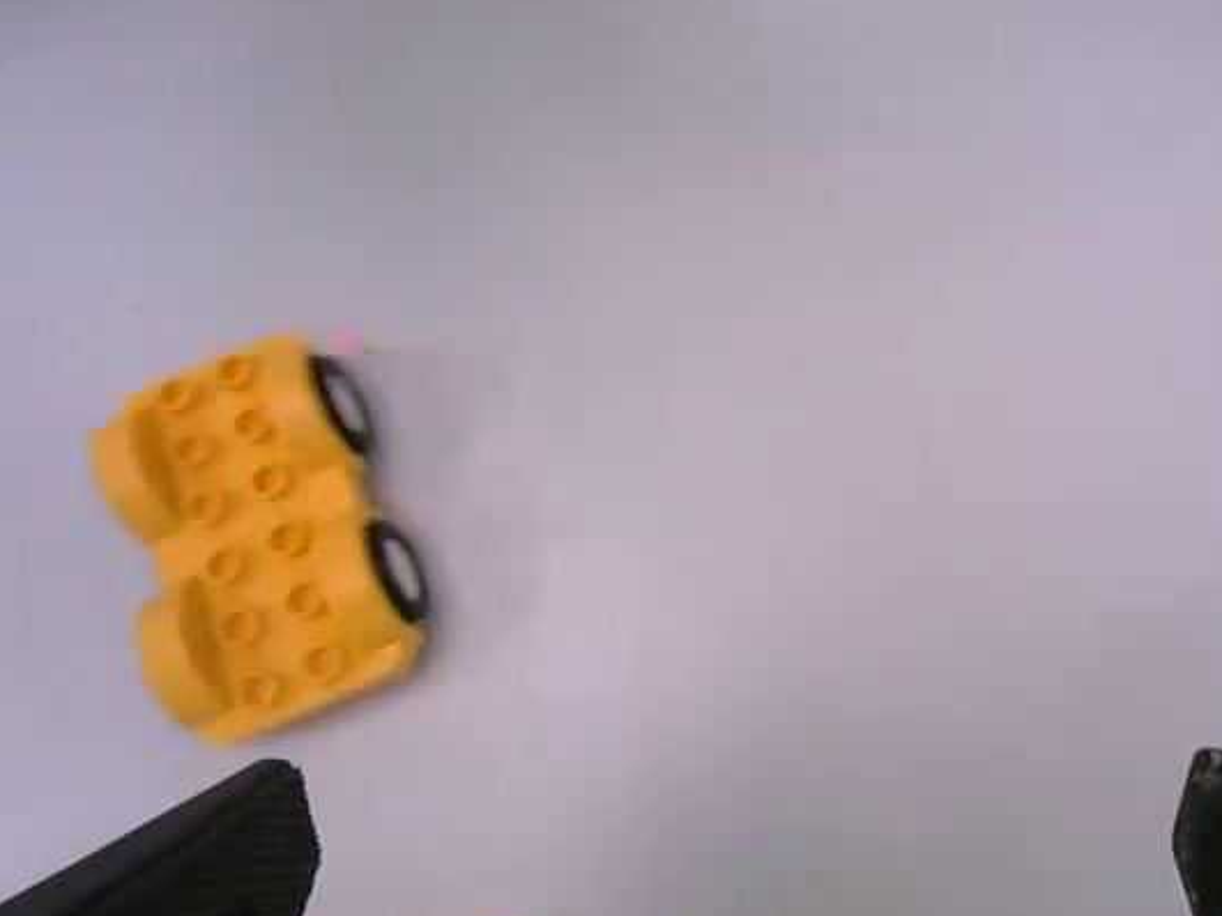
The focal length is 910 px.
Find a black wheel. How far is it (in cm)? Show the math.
Position in the image: (392, 555)
Edges: (373, 520), (423, 618)
Size in the image = sqrt((423 - 373)^2 + (618 - 520)^2) = 110 px
True size: about 2.7 cm
Distance = focal length * true size / size in the image = 910 * 2.7 / 110 = 22.3 cm
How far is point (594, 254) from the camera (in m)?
0.259
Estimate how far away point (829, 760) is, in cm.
21.9
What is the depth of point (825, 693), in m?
0.223
